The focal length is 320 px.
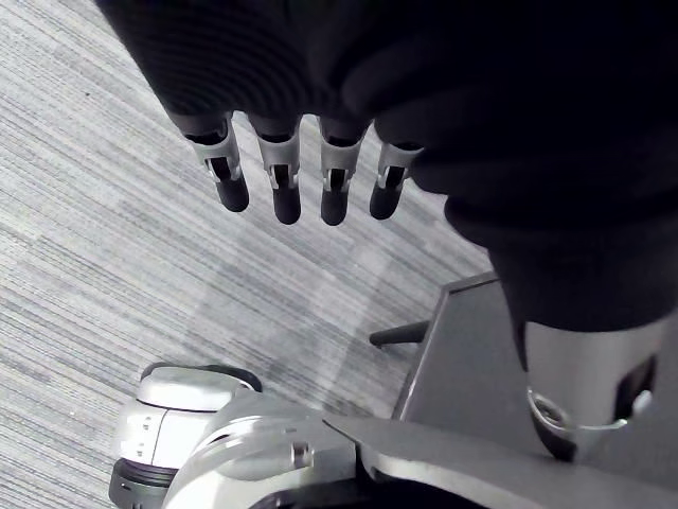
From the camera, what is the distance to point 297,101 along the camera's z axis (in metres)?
0.072

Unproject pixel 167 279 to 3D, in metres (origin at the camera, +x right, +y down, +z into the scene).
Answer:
(-0.315, 0.028, 0.560)

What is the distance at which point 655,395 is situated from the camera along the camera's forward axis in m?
0.197

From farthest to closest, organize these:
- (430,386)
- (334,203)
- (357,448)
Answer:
1. (430,386)
2. (334,203)
3. (357,448)

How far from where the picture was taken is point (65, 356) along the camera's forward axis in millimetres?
494

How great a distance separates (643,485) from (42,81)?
841mm

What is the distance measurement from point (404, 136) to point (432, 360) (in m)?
0.409

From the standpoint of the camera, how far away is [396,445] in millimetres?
85

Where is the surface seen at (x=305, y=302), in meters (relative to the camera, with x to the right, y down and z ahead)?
(-0.083, 0.078, 0.635)

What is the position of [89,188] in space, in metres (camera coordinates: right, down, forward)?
(-0.438, -0.127, 0.542)

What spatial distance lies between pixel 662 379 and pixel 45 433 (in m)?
0.727

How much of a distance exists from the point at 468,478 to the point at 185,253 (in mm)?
604

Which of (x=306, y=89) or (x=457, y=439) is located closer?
(x=306, y=89)

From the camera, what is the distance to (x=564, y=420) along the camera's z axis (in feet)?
0.247

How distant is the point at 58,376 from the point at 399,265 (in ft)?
2.078

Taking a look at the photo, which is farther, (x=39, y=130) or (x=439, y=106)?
(x=39, y=130)

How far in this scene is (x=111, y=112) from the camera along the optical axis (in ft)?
1.870

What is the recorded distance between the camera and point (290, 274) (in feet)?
2.080

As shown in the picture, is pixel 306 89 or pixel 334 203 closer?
pixel 306 89

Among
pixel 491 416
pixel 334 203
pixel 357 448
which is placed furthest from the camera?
pixel 491 416

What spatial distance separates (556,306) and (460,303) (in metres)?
0.396

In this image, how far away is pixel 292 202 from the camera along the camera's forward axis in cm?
17.3

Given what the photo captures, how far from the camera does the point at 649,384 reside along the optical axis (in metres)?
0.069
